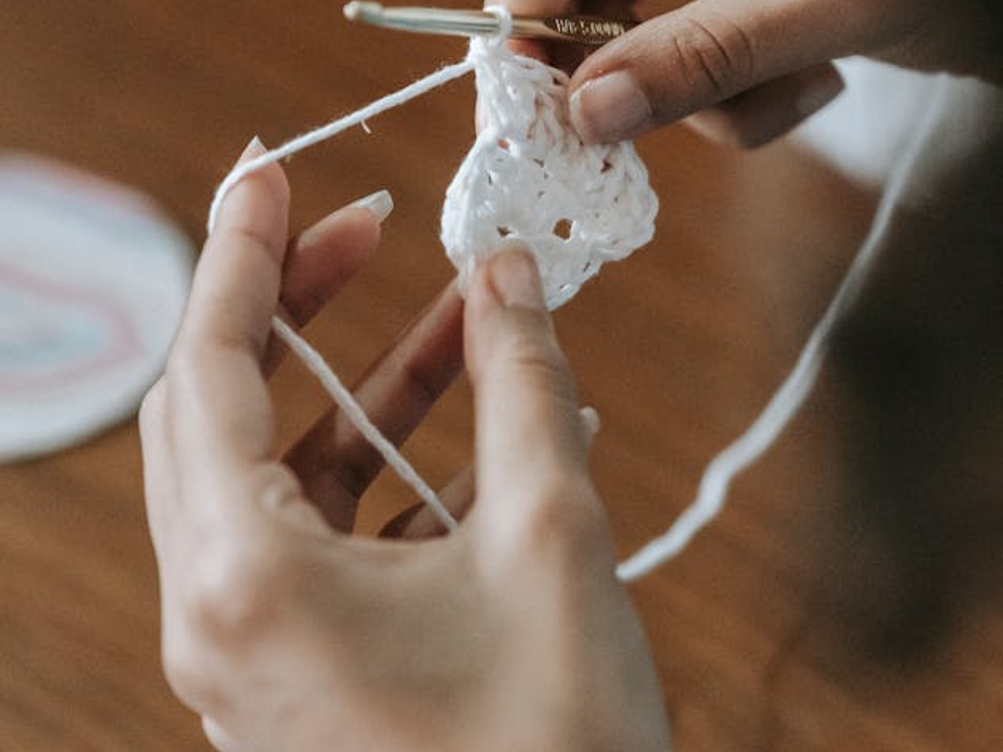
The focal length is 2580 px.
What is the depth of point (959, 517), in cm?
64.0
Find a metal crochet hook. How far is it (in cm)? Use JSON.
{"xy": [486, 23], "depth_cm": 58.6}
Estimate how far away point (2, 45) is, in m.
0.698
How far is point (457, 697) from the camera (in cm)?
48.1
